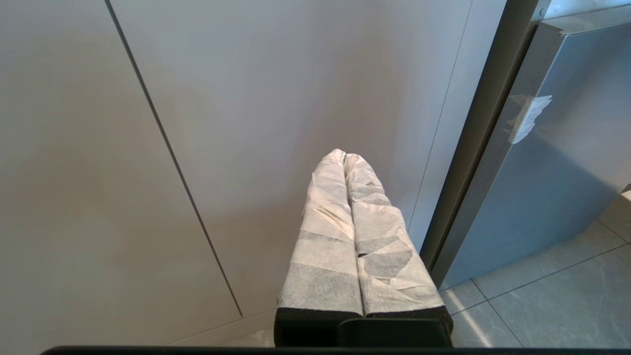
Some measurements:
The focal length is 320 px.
At what distance from the camera does the spot at x=577, y=304 appear? Relative to the camera, the spot at x=577, y=304 sits at a depth of 97 cm.
Find which of the spot at x=182, y=307 and the beige cabinet door at x=246, y=99 lies farther from the camera. Of the spot at x=182, y=307 and the beige cabinet door at x=246, y=99, the more remote from the camera is the spot at x=182, y=307.
distance camera the spot at x=66, y=17 In this image, the depth of the spot at x=66, y=17 is roughly 31 cm.
Tell me the distance from the viewpoint to the spot at x=183, y=227. The distance from the camera to the spot at x=183, y=227 is 55 cm.
Tell me if the spot at x=567, y=23 is nearer to the camera than 20 cm. Nope.
How far away does the spot at x=410, y=171 sit from the point where this was shot? The spot at x=410, y=171 appears at a camera distance of 68 cm.
